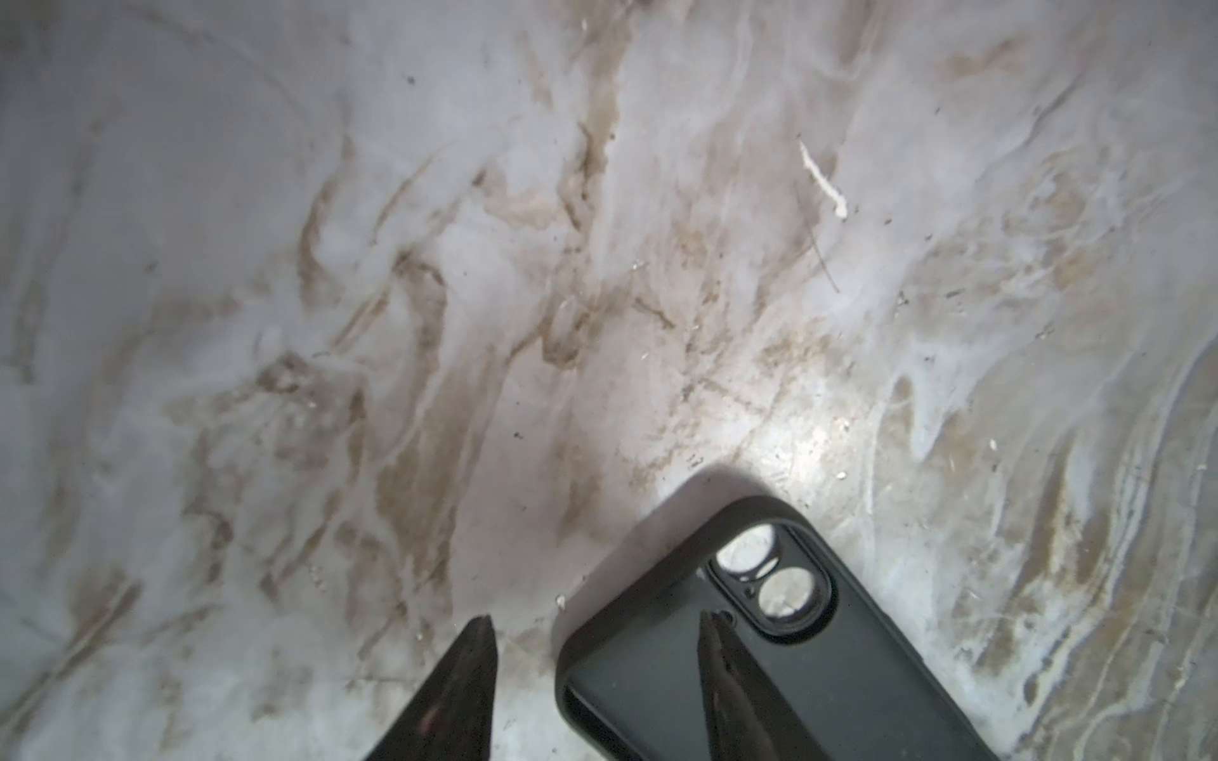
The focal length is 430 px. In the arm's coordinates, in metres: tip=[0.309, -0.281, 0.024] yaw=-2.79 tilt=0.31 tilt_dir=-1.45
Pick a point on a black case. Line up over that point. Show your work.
Black case: at (632, 664)
Spot straight below the gripper: (592, 602)
Offset right in the picture: about 0.011 m
Offset up in the picture: about -0.018 m
Picture right, in the arm's axes = (cos(yaw), sin(yaw)) = (cos(-2.79), sin(-2.79)) = (-0.939, -0.344)
Picture up, in the arm's axes = (-sin(yaw), cos(yaw)) = (0.344, -0.939)
Move = offset right * picture right + offset up * picture up = 0.011 * (-0.939, -0.344) + (-0.018) * (0.344, -0.939) = (-0.017, 0.013) m
Target = tip + move = (0.309, -0.281) + (-0.017, 0.013) = (0.292, -0.268) m
Length of the move = sqrt((-0.017)^2 + 0.013^2) = 0.021 m
Lined up already (within 0.02 m)? 0.021 >= 0.02, so no
